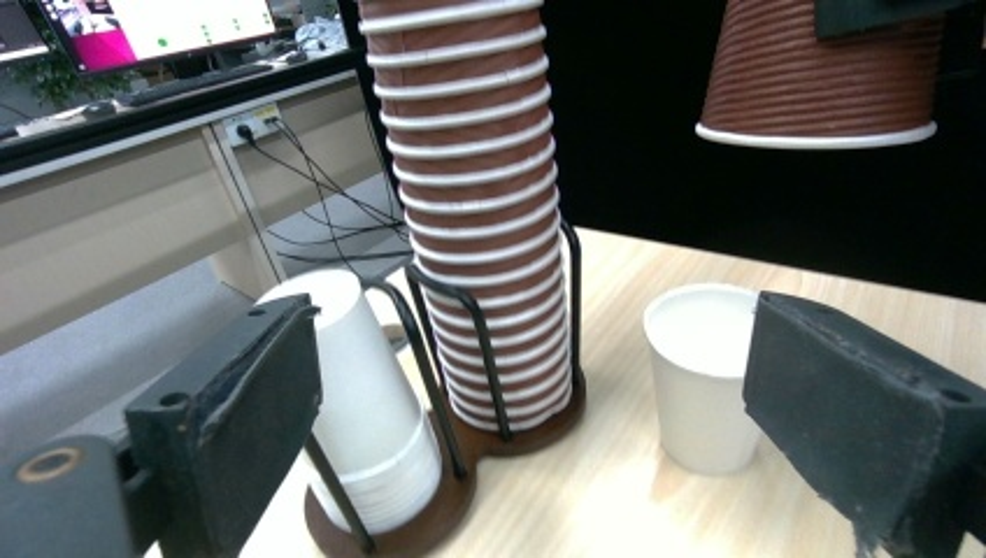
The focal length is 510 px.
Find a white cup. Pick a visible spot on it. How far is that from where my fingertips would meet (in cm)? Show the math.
Where the fingertips would meet: pixel (536, 313), depth ≈ 11.4 cm
White cup: pixel (701, 317), depth ≈ 30.0 cm
Ahead = object depth - fingertip depth = 30.0 - 11.4 = 18.6 cm
Right of the fingertips ≈ 11.4 cm
Down from the fingertips ≈ 1.5 cm
Straight-line distance = sqrt(ahead^2 + right^2 + down^2) = sqrt(18.6^2 + 11.4^2 + 1.5^2) = 21.9 cm
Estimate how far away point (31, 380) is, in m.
1.65
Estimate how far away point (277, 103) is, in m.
1.51
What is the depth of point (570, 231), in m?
0.31
